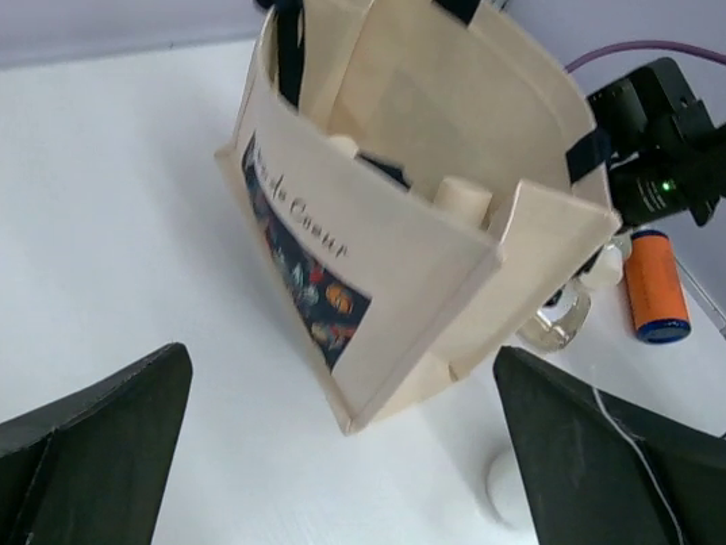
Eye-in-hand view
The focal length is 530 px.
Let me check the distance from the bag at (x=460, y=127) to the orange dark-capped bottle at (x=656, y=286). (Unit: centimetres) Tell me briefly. Estimated: 33.0cm.
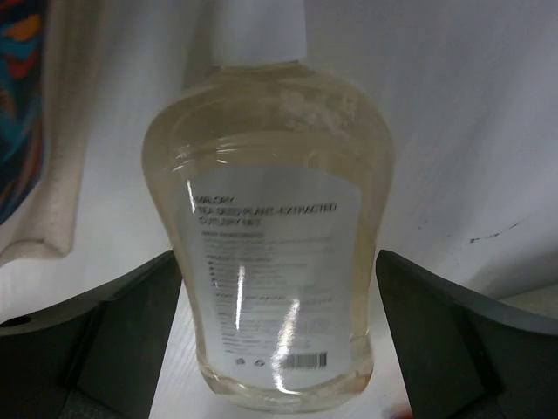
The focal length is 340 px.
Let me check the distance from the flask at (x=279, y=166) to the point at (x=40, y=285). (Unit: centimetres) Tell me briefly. Estimated: 17.5cm.
